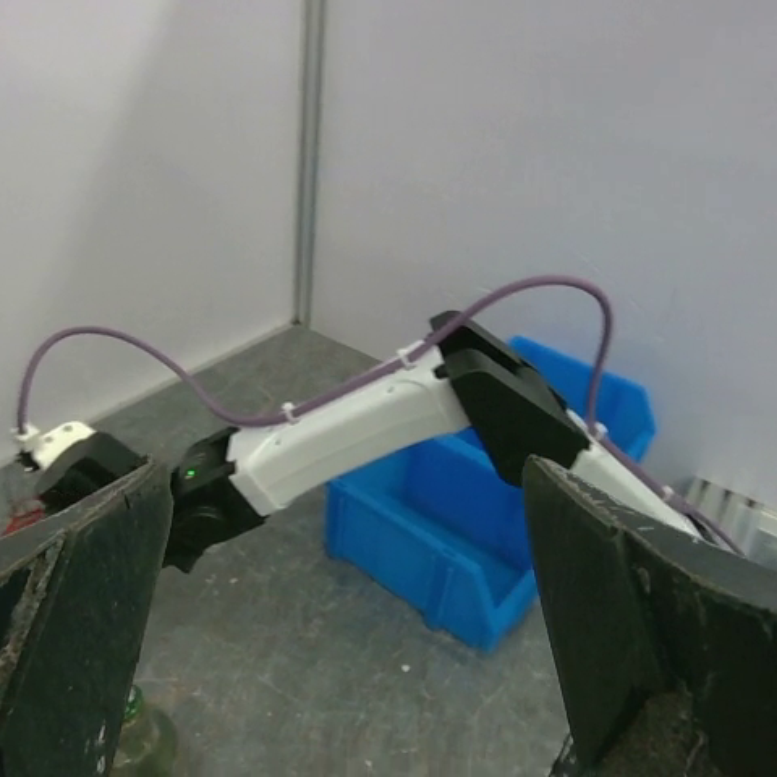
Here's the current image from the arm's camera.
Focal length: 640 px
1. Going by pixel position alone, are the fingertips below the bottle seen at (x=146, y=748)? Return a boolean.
false
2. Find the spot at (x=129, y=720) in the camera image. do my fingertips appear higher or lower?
higher
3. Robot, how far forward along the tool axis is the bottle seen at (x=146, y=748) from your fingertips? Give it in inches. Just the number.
0.2
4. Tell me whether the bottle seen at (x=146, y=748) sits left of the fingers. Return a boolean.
true
